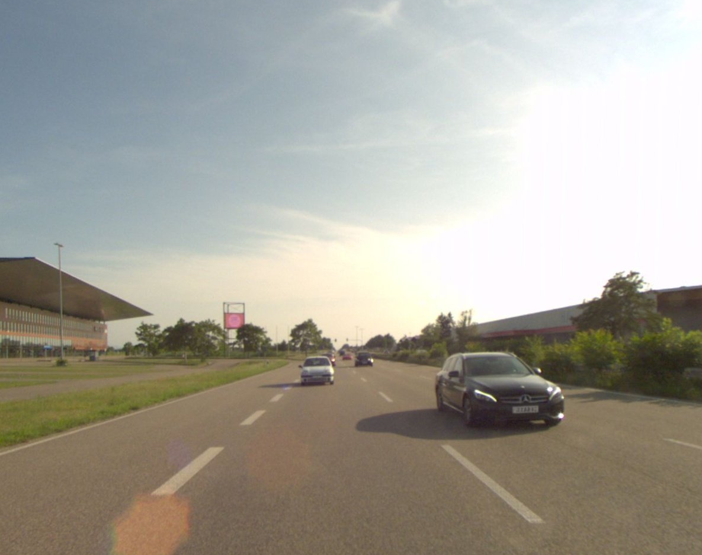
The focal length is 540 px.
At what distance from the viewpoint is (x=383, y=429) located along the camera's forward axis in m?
11.1

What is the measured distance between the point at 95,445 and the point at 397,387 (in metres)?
15.2

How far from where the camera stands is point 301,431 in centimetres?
1127

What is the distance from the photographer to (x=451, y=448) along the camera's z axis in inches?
344

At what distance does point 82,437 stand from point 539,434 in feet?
31.2

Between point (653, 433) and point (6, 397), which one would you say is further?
point (6, 397)

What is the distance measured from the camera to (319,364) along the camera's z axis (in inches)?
1118

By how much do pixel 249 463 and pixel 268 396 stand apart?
13023 millimetres

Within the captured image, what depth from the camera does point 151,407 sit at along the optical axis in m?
17.2

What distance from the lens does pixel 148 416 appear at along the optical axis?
48.8ft

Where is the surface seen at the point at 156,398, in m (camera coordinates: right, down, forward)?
(-7.17, 4.44, 19.04)

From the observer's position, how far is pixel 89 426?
1269 cm

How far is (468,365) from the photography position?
45.2ft

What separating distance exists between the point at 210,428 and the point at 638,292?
60.2 metres

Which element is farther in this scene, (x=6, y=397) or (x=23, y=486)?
(x=6, y=397)

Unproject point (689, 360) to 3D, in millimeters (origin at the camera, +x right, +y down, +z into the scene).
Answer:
(10004, 2507, 16133)

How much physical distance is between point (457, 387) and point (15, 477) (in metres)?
8.66

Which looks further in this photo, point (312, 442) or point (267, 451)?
point (312, 442)

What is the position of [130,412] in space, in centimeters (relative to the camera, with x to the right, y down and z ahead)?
(-662, 401, 1543)

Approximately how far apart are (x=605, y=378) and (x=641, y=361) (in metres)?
3.09

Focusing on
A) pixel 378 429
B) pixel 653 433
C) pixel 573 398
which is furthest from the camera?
pixel 573 398

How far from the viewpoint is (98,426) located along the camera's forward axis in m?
13.0

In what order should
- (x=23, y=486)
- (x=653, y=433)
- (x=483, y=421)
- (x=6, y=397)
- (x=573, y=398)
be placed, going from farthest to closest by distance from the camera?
(x=6, y=397)
(x=573, y=398)
(x=483, y=421)
(x=653, y=433)
(x=23, y=486)
